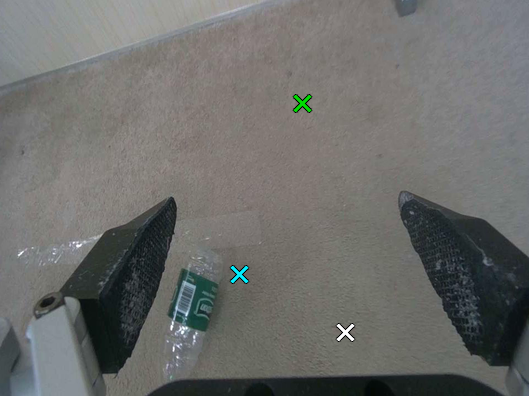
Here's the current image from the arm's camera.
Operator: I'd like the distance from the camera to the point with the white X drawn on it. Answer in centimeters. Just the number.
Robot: 34.6
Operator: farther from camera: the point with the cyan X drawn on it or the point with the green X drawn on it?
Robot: point with the green X drawn on it
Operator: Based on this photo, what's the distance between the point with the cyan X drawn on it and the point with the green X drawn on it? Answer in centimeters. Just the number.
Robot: 25.4
